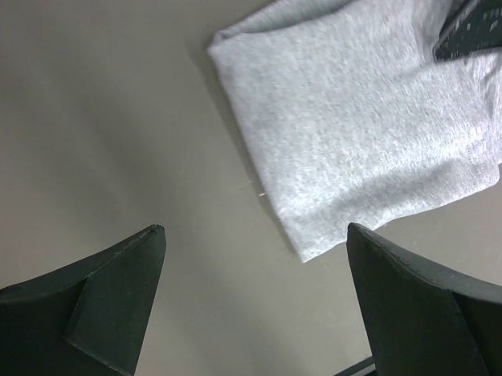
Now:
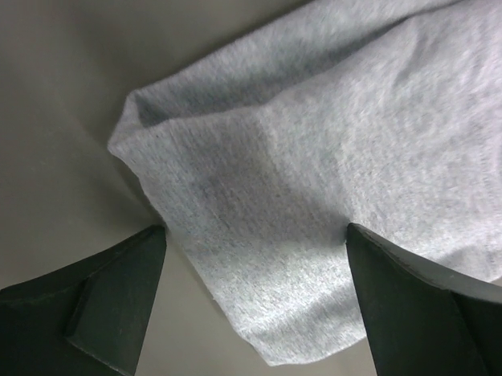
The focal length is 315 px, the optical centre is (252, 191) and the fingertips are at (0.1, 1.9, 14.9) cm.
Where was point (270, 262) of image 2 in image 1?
[300, 138]
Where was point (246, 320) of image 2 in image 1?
[285, 199]
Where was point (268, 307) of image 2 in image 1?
[300, 187]
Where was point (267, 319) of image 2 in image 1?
[300, 204]
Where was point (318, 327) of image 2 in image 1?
[339, 215]
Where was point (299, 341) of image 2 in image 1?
[325, 225]
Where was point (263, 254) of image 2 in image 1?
[295, 132]
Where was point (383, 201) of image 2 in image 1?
[378, 105]
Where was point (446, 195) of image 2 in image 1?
[424, 105]
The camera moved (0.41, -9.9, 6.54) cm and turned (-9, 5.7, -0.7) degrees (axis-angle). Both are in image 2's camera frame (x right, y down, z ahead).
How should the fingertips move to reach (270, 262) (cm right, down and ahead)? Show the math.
In image 1: (300, 138)
Lens distortion: small
With the camera's turn undone = (300, 138) rotated by (9, -5.7, 0.7) degrees = (270, 87)
Disparity in y = 87 - 262 = -175 px
Pixels from centre = 87 - 191 = -104 px
Depth = (focal length * move down - pixels from centre * move ahead) / disparity = (315 * (-9.9) - (-104) * 6.54) / (-175) = (-3118.5 - (-680.16)) / (-175) = -2438.34 / (-175) = 13.9 cm
Right of the camera = (x - centre x) * depth / focal length = (270 - 252) * 13.9 / 315 = 0.8 cm
Down from the camera = (y - centre y) * depth / focal length = (262 - 191) * 13.9 / 315 = 3.1 cm
From the fingertips = (right, down, depth) - fingertips = (0.8, 3.1, 13.9) - (0.1, 1.9, 14.9) = (0.7, 1.2, -1.0) cm
Between the fingers? yes
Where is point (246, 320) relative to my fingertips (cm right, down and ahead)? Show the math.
In image 1: (285, 199)
Lens distortion: small
With the camera's turn undone = (285, 199) rotated by (9, -5.7, 0.7) degrees = (254, 150)
Disparity in y = 150 - 320 = -170 px
Pixels from centre = 150 - 191 = -41 px
Depth = (focal length * move down - pixels from centre * move ahead) / disparity = (315 * (-9.9) - (-41) * 6.54) / (-170) = (-3118.5 - (-268.14)) / (-170) = -2850.36 / (-170) = 16.8 cm
Right of the camera = (x - centre x) * depth / focal length = (246 - 252) * 16.8 / 315 = -0.3 cm
Down from the camera = (y - centre y) * depth / focal length = (320 - 191) * 16.8 / 315 = 6.9 cm
From the fingertips = (right, down, depth) - fingertips = (-0.3, 6.9, 16.8) - (0.1, 1.9, 14.9) = (-0.4, 5.0, 1.9) cm
Between the fingers? no
